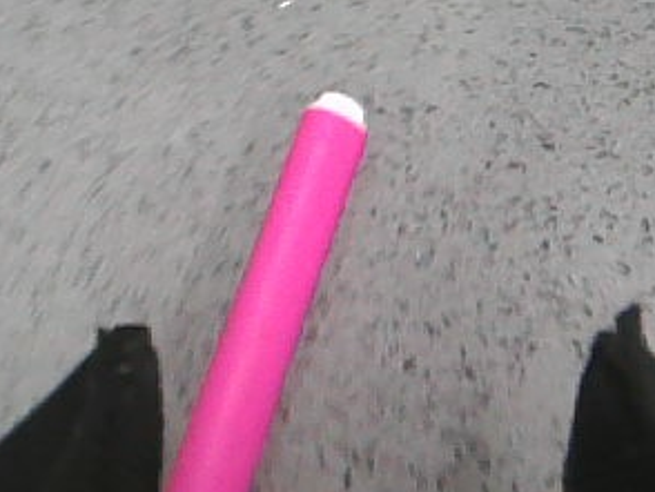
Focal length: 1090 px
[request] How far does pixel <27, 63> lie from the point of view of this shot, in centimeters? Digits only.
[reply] 27.7
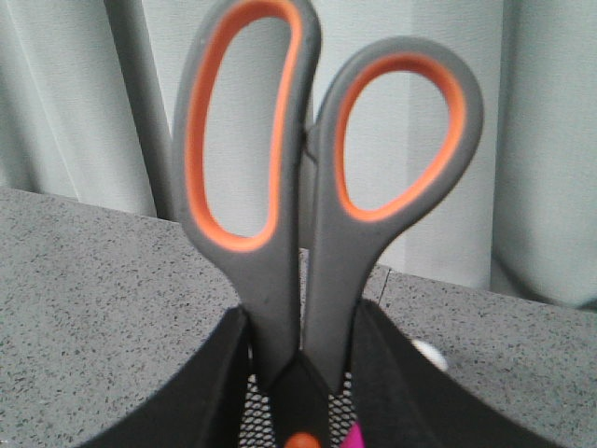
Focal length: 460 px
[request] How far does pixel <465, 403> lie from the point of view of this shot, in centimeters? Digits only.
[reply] 7.0
